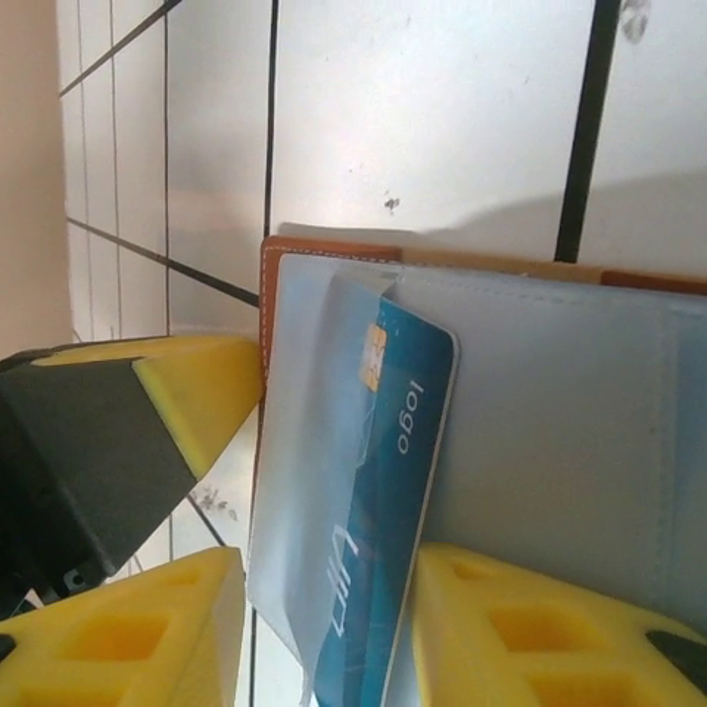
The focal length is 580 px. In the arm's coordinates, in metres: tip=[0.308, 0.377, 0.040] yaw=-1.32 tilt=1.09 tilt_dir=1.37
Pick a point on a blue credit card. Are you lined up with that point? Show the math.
Blue credit card: at (382, 486)
Going straight down, the gripper lands at: (396, 555)
Offset right in the image ≈ -0.006 m
Offset up in the image ≈ 0.011 m
Image right, in the arm's axes = (cos(yaw), sin(yaw)) = (cos(-1.32), sin(-1.32)) = (0.248, -0.969)
Image up, in the arm's axes = (-sin(yaw), cos(yaw)) = (0.969, 0.248)
Move = offset right × image right + offset up × image up = -0.006 × (0.248, -0.969) + 0.011 × (0.969, 0.248) = (0.009, 0.009) m
New position = tip + move = (0.308, 0.377) + (0.009, 0.009) = (0.317, 0.386) m
Distance to move = √(0.009² + 0.009²) = 0.013 m
Lined up (within 0.02 m)? 0.013 < 0.02, so yes
